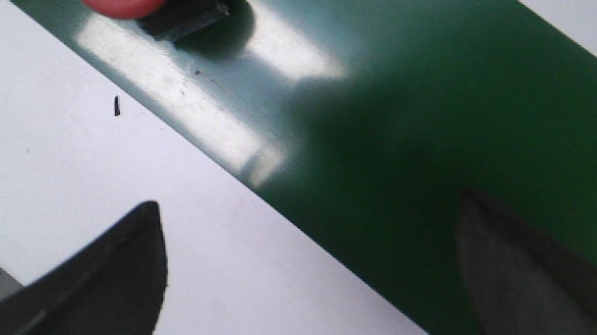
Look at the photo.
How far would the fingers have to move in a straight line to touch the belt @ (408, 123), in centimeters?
12.4 cm
